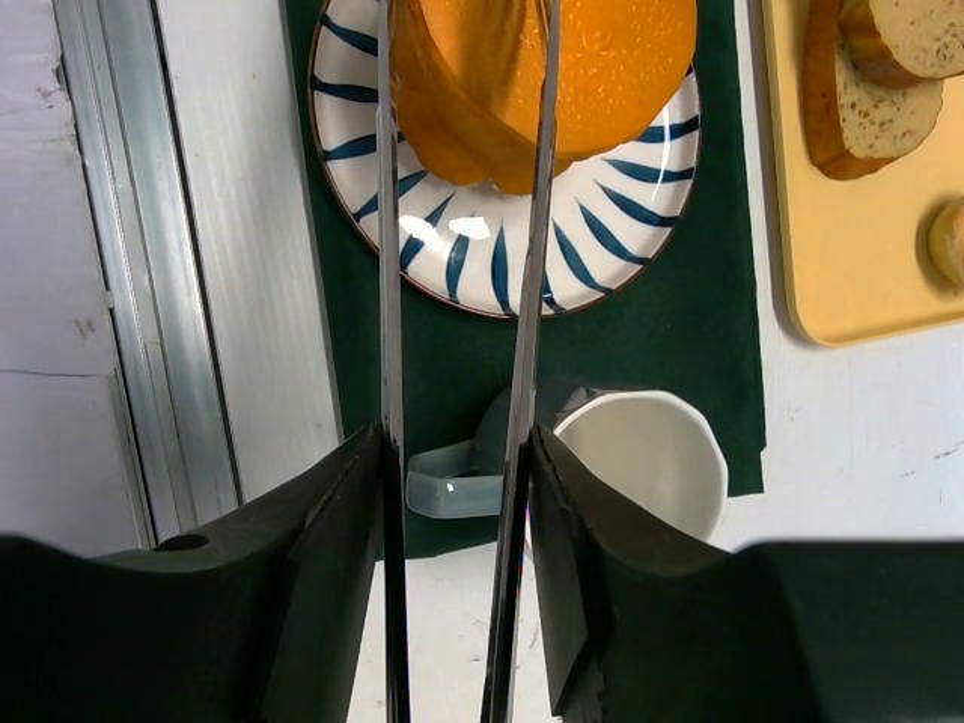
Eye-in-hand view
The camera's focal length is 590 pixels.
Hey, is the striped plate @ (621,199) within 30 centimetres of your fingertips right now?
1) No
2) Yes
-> 2) Yes
